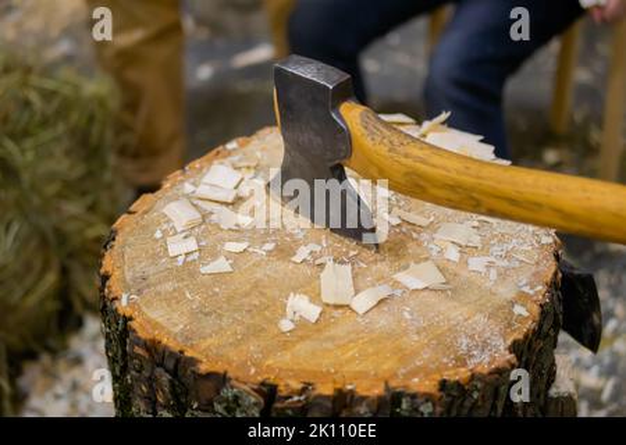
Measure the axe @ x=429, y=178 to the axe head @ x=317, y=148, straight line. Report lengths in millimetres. 109 millimeters
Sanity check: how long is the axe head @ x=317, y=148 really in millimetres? 155 millimeters
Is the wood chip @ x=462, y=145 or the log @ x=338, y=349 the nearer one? the log
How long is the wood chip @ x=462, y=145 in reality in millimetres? 65 millimeters
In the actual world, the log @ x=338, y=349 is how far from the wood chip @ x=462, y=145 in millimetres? 279 millimeters
